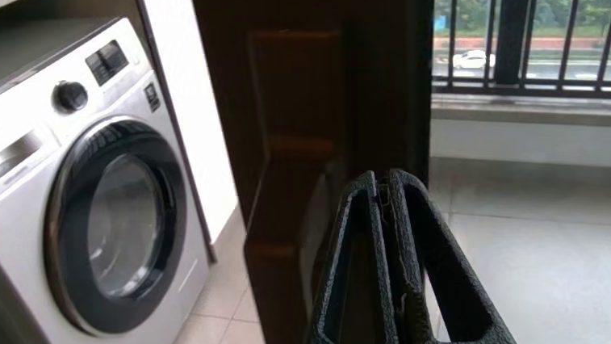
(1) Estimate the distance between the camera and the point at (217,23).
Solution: 18 centimeters
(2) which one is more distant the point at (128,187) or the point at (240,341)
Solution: the point at (240,341)
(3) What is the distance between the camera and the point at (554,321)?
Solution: 136 centimeters
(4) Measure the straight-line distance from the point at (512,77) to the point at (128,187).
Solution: 137 centimeters
